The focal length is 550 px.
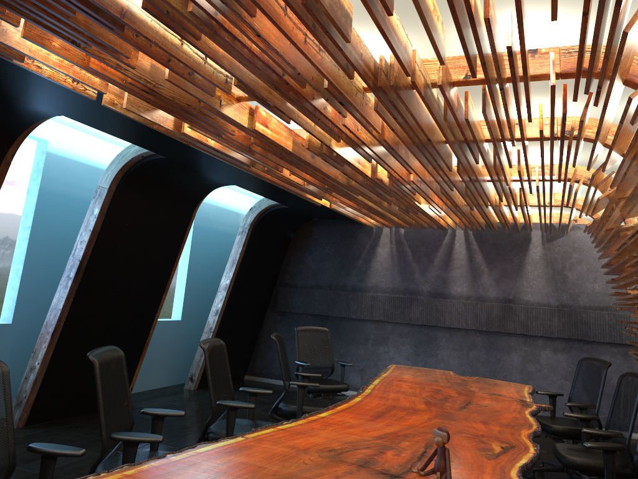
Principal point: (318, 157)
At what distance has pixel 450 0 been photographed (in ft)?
7.60

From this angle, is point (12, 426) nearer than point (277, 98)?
Yes

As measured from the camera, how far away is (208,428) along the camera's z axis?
431 centimetres

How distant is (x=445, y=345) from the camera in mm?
9135

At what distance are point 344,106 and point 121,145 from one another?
17.5 ft

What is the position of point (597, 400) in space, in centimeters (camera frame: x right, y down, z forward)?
(283, 246, 555)

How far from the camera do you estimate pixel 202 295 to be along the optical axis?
9977mm

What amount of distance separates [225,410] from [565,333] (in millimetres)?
6058

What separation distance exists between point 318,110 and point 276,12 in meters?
1.29

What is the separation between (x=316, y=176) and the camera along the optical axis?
6.09 m

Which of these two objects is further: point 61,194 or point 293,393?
point 293,393

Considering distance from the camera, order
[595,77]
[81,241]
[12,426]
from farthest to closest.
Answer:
[81,241]
[595,77]
[12,426]

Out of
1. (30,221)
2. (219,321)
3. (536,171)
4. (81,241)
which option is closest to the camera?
(536,171)

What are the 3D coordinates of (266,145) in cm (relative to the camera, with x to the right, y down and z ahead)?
(-47, -11, 491)

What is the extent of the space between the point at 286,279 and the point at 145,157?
4992 millimetres

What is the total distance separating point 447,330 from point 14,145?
713 centimetres

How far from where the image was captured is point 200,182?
24.0 ft

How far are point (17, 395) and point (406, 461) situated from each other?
4.97m

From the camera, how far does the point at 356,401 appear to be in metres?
4.56

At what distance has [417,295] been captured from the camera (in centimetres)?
951

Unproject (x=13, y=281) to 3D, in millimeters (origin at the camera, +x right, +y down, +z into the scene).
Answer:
(-3677, 1492, 6575)

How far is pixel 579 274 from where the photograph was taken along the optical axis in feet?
28.4

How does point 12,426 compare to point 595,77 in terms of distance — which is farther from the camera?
point 595,77
